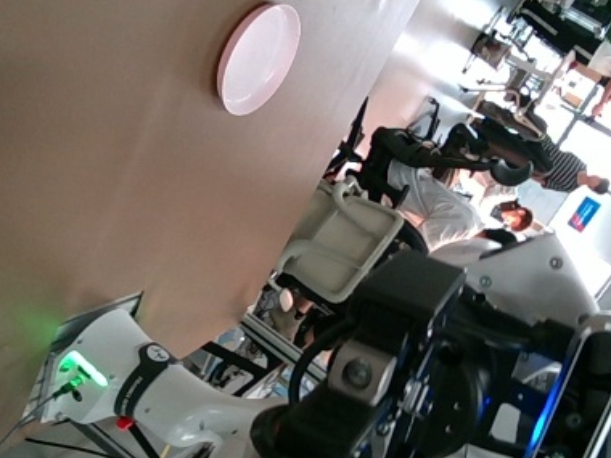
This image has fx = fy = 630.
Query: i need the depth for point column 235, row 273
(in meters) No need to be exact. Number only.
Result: 1.51
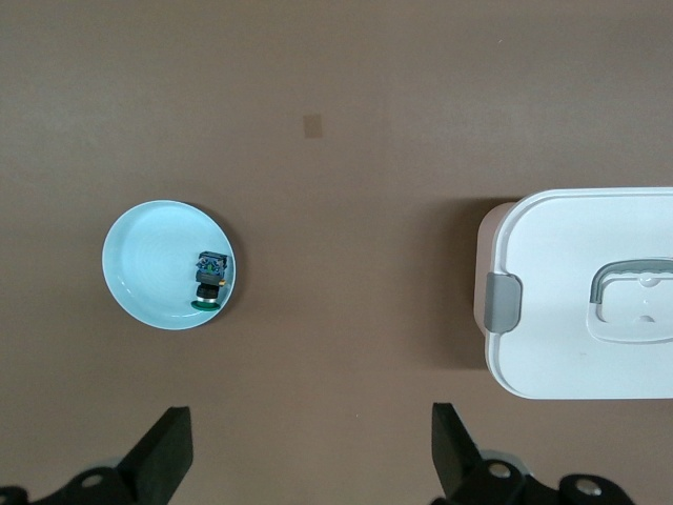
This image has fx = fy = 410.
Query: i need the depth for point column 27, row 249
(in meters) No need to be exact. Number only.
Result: 0.58
